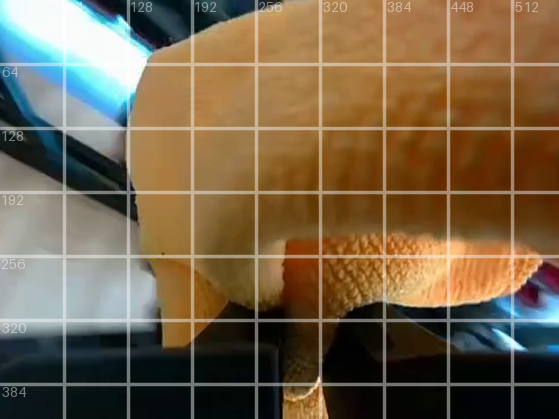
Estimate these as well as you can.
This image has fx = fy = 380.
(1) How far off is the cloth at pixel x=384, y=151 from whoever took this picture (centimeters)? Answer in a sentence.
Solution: That's 5.8 centimeters.
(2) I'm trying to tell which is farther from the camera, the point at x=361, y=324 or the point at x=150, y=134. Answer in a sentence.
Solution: The point at x=150, y=134 is the more distant one.
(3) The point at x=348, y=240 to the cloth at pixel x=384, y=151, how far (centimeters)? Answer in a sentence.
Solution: I get 2.1 centimeters.
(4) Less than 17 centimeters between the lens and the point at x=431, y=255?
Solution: Yes
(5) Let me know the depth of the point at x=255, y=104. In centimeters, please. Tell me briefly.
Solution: Estimated at 7.0 centimeters.
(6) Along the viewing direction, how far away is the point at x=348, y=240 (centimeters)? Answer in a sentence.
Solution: I'd estimate 7.2 centimeters.
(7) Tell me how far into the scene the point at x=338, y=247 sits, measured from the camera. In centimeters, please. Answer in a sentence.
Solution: Its depth is about 7.2 centimeters.
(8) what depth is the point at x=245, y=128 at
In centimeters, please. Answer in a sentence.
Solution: Its depth is about 6.9 centimeters.
